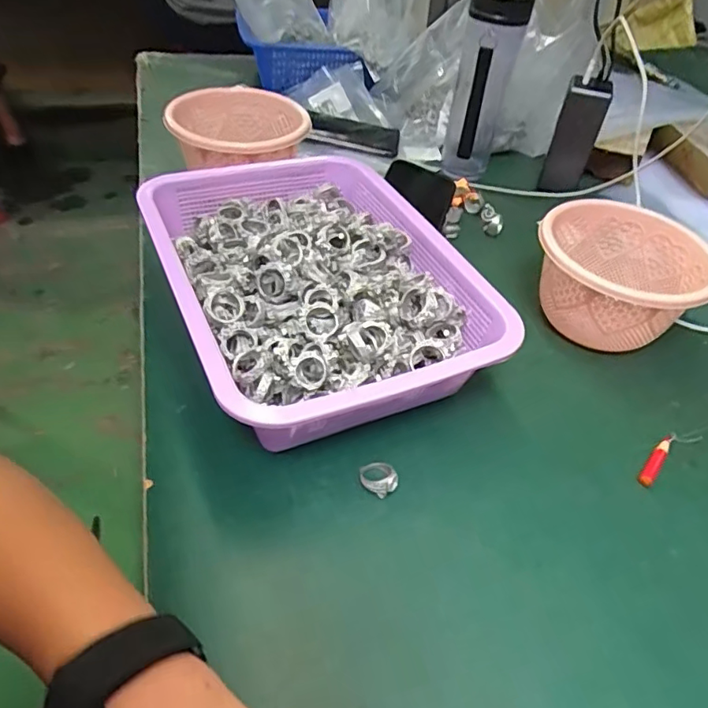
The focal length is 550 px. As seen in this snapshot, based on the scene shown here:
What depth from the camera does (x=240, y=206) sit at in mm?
502

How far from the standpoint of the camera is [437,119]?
78.0 centimetres

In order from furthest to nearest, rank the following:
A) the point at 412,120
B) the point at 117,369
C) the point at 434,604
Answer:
the point at 117,369 → the point at 412,120 → the point at 434,604

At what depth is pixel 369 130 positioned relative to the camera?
2.708ft

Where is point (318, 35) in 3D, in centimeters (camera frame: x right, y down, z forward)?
(-5.8, -52.4, 90.5)

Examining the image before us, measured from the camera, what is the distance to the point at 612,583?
13.52 inches

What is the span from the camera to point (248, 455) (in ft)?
1.270

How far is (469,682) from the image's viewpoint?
30.1 centimetres

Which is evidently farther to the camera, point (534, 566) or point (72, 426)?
point (72, 426)

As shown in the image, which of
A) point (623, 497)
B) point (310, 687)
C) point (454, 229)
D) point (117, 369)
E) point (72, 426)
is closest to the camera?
point (310, 687)

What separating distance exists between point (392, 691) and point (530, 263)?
1.493 feet

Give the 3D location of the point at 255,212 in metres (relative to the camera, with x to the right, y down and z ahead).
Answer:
(-0.092, -0.133, 0.516)

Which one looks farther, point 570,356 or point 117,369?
point 117,369

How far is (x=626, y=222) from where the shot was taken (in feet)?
1.764

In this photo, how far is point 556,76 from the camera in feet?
2.392

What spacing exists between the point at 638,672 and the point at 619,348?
27.0 centimetres

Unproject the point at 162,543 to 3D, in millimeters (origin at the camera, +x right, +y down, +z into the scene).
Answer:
(-121, 120, 347)

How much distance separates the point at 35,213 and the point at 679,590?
2.125 m

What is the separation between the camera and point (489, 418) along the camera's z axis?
436 millimetres

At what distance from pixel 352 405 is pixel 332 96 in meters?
0.615

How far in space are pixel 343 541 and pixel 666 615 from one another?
0.201 meters

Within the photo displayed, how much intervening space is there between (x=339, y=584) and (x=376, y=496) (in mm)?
64

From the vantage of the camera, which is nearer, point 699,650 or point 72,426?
point 699,650
